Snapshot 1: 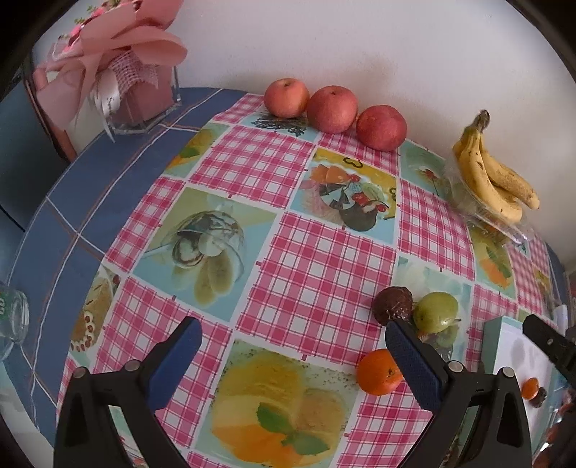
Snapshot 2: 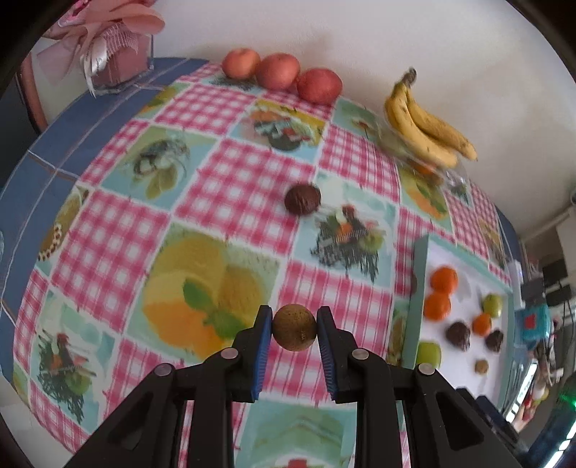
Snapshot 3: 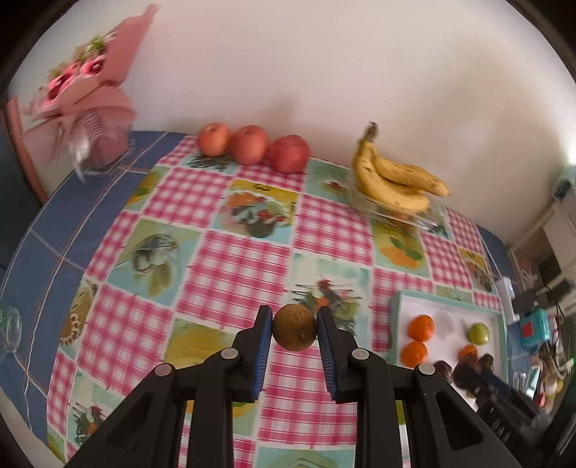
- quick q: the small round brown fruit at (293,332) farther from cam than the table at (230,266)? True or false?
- False
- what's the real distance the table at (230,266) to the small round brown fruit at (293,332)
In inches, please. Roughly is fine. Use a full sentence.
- The estimated distance from the small round brown fruit at (293,332) to the table at (230,266) is 7 inches.
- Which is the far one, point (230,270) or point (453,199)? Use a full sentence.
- Given point (230,270) and point (453,199), the farther one from the lens is point (453,199).
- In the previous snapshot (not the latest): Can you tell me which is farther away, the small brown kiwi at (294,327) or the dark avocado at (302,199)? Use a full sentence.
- From the camera's viewpoint, the farther of the small brown kiwi at (294,327) and the dark avocado at (302,199) is the dark avocado.
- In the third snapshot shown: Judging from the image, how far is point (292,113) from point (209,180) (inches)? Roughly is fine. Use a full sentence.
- Point (292,113) and point (209,180) sit about 8 inches from each other.
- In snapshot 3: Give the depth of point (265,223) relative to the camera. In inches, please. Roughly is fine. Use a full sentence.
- The camera is separated from point (265,223) by 12 inches.
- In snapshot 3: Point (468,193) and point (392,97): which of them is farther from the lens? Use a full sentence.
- Between point (392,97) and point (468,193), the one that lies farther from the camera is point (468,193).
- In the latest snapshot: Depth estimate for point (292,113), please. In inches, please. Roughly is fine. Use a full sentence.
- Looking through the camera, point (292,113) is about 14 inches away.
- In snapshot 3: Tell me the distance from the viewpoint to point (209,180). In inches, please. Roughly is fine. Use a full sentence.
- The distance from the camera to point (209,180) comes out to 13 inches.
